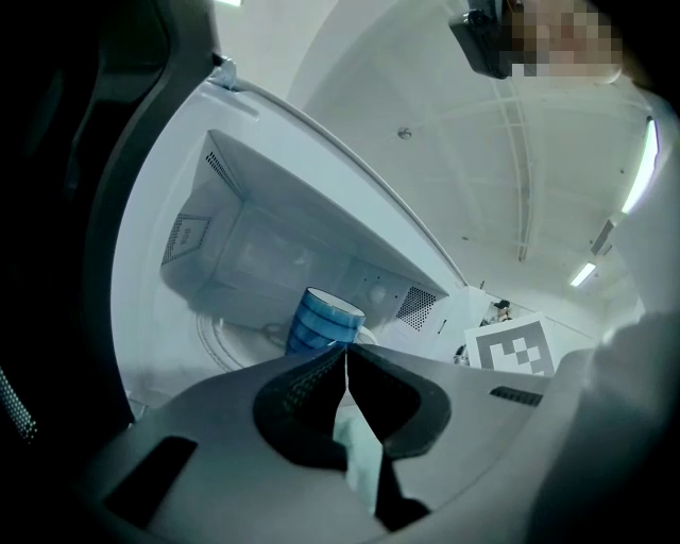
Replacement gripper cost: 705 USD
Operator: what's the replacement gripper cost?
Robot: 705 USD
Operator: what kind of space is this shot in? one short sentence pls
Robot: It's an indoor room with white walls and strip lights on the ceiling.
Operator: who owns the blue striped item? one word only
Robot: Unknown
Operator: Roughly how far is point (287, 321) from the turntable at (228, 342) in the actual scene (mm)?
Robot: around 130 millimetres
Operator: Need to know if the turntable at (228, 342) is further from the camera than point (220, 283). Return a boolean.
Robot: false
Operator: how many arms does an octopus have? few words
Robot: Eight arms
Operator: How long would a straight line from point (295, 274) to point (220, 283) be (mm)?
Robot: around 162 millimetres
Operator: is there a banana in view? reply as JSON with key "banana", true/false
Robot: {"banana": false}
